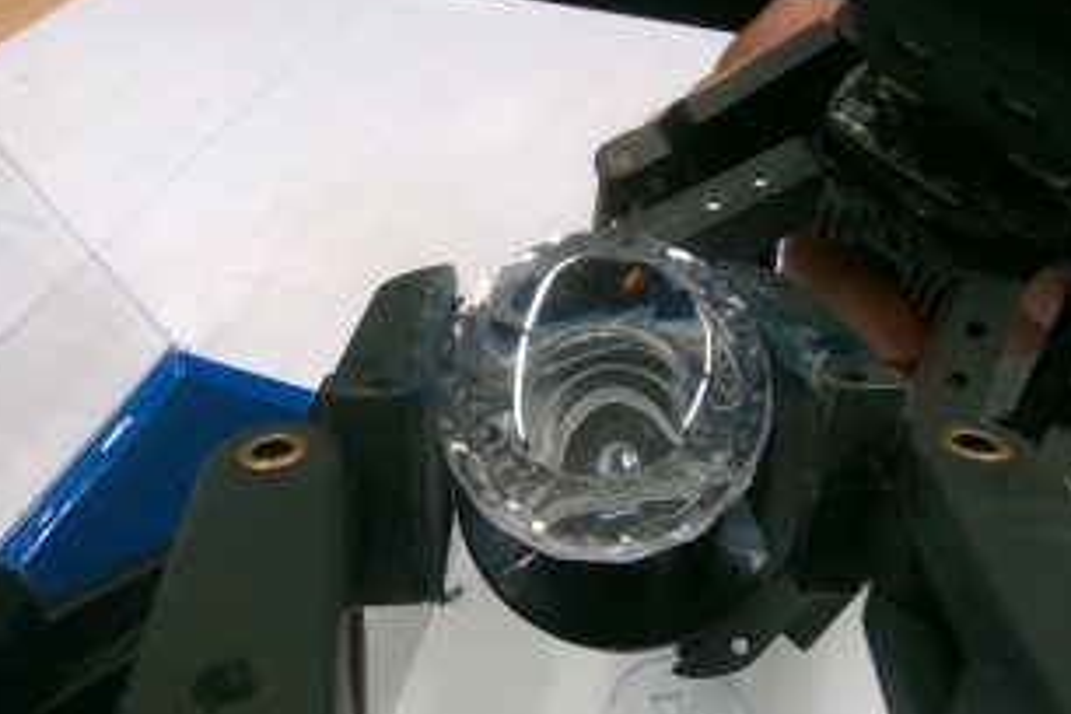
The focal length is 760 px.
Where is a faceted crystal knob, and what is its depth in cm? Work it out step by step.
Location: (603, 397)
Edge pixels: (607, 236), (607, 558)
Apparent size = 558 - 236 = 322 px
Actual size ≈ 4.1 cm
Depth = focal length · actual size / apparent size = 760 · 4.1 / 322 = 9.7 cm
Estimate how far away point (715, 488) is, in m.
0.089
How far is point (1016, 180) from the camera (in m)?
0.128
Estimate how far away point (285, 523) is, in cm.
6.7
